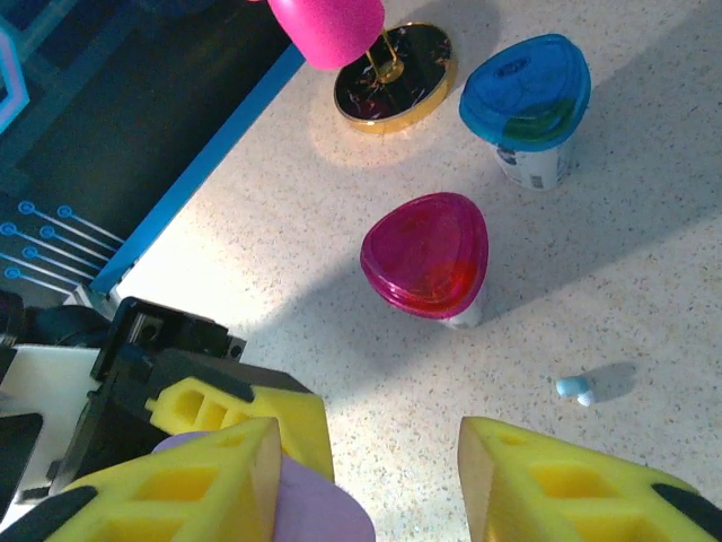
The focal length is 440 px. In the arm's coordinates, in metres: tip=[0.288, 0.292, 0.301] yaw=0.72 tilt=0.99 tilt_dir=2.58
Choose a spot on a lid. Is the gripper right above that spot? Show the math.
Lid: at (322, 514)
Where the gripper would land: (523, 482)
Offset right in the picture ≈ -0.017 m
Offset up in the picture ≈ -0.015 m
Picture right, in the arm's axes = (cos(yaw), sin(yaw)) = (cos(0.72), sin(0.72)) = (0.752, 0.659)
Picture up, in the arm's axes = (-sin(yaw), cos(yaw)) = (-0.659, 0.752)
Move = offset right · picture right + offset up · picture up = -0.017 · (0.752, 0.659) + (-0.015) · (-0.659, 0.752) = (-0.003, -0.022) m
Goal = tip + move = (0.288, 0.292) + (-0.003, -0.022) = (0.285, 0.270) m
Length of the move = √((-0.003)² + (-0.022)²) = 0.022 m
Lined up (within 0.02 m)? 0.022 ≥ 0.02, so no
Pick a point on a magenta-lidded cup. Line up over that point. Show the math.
Magenta-lidded cup: at (428, 255)
Where the gripper would land: (523, 482)
Offset right in the picture ≈ -0.031 m
Offset up in the picture ≈ 0.145 m
Picture right, in the arm's axes = (cos(yaw), sin(yaw)) = (cos(0.72), sin(0.72)) = (0.752, 0.659)
Picture up, in the arm's axes = (-sin(yaw), cos(yaw)) = (-0.659, 0.752)
Move = offset right · picture right + offset up · picture up = -0.031 · (0.752, 0.659) + 0.145 · (-0.659, 0.752) = (-0.119, 0.089) m
Goal = tip + move = (0.288, 0.292) + (-0.119, 0.089) = (0.169, 0.381) m
Length of the move = √((-0.119)² + 0.089²) = 0.149 m
Lined up before the move (within 0.02 m)? 0.149 ≥ 0.02, so no
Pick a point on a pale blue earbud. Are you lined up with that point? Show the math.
Pale blue earbud: at (575, 388)
Where the gripper would land: (523, 482)
Offset right in the picture ≈ 0.048 m
Offset up in the picture ≈ 0.061 m
Picture right, in the arm's axes = (cos(yaw), sin(yaw)) = (cos(0.72), sin(0.72)) = (0.752, 0.659)
Picture up, in the arm's axes = (-sin(yaw), cos(yaw)) = (-0.659, 0.752)
Move = offset right · picture right + offset up · picture up = 0.048 · (0.752, 0.659) + 0.061 · (-0.659, 0.752) = (-0.004, 0.078) m
Goal = tip + move = (0.288, 0.292) + (-0.004, 0.078) = (0.284, 0.370) m
Length of the move = √((-0.004)² + 0.078²) = 0.078 m
Lined up (within 0.02 m)? 0.078 ≥ 0.02, so no
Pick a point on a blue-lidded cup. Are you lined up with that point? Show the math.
Blue-lidded cup: at (527, 97)
Where the gripper would land: (523, 482)
Offset right in the picture ≈ 0.058 m
Offset up in the picture ≈ 0.262 m
Picture right, in the arm's axes = (cos(yaw), sin(yaw)) = (cos(0.72), sin(0.72)) = (0.752, 0.659)
Picture up, in the arm's axes = (-sin(yaw), cos(yaw)) = (-0.659, 0.752)
Move = offset right · picture right + offset up · picture up = 0.058 · (0.752, 0.659) + 0.262 · (-0.659, 0.752) = (-0.129, 0.235) m
Goal = tip + move = (0.288, 0.292) + (-0.129, 0.235) = (0.159, 0.527) m
Length of the move = √((-0.129)² + 0.235²) = 0.268 m
Lined up (within 0.02 m)? 0.268 ≥ 0.02, so no
